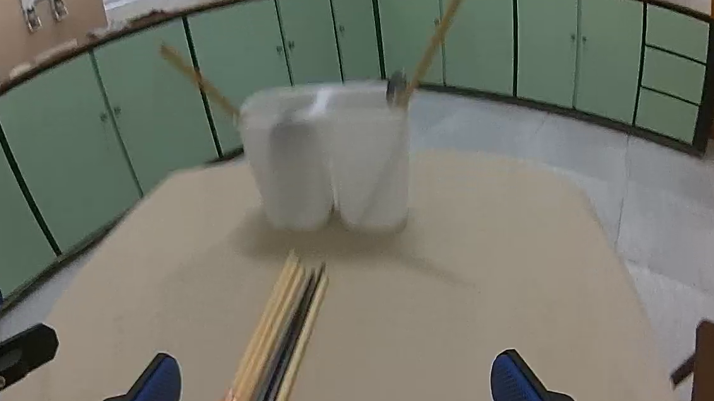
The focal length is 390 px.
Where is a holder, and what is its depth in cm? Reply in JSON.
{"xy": [329, 155], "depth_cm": 32.3}
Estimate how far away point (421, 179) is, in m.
0.429
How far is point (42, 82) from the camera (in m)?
1.004
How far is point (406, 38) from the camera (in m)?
2.228
